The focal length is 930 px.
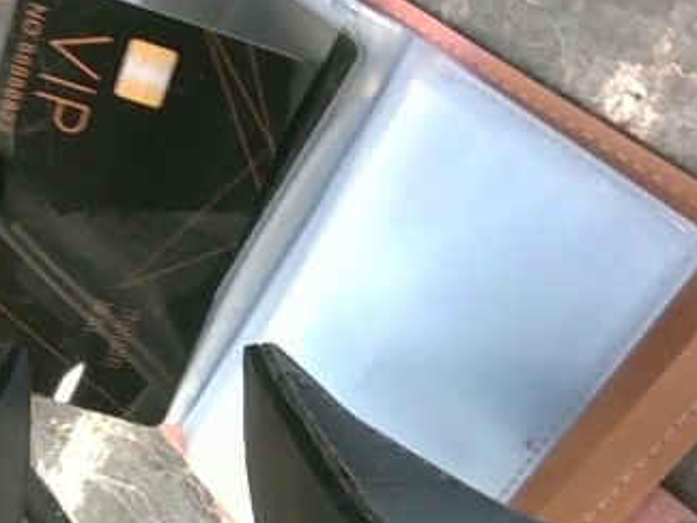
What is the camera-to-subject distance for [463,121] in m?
0.160

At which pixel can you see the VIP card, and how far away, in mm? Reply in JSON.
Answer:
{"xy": [140, 209], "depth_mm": 174}

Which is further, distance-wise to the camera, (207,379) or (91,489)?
(91,489)

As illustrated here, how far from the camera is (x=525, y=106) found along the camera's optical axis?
0.529 ft

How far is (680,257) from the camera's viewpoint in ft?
0.463

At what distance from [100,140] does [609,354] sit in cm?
9.2

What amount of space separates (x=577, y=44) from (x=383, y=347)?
2.31 inches

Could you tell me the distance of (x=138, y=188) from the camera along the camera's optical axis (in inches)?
6.77

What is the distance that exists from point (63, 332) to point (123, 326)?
0.012 metres

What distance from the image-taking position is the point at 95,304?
7.04 inches

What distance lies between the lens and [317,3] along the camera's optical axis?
0.568 feet

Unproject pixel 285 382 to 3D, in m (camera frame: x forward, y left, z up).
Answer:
(0.122, 0.009, -0.016)

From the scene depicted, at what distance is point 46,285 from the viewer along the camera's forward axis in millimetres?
174

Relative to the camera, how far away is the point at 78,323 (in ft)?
0.588

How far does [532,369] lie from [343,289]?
0.036 m

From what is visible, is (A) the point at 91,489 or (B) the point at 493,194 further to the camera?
(A) the point at 91,489

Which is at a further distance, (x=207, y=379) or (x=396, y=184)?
(x=207, y=379)

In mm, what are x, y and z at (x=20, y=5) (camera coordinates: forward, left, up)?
(153, 56, 45)
